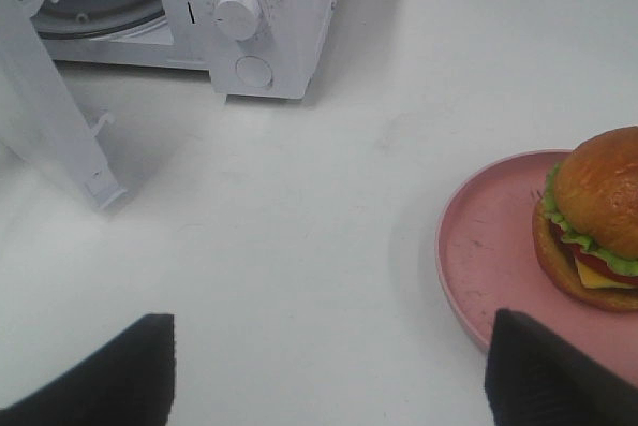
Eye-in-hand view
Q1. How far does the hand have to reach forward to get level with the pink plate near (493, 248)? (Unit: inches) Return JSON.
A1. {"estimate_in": 10.6}

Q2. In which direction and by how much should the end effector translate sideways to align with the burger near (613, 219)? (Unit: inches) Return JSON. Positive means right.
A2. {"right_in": 6.6}

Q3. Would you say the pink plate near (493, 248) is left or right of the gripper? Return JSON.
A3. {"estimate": "right"}

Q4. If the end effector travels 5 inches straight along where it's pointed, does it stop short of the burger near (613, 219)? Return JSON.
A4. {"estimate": true}

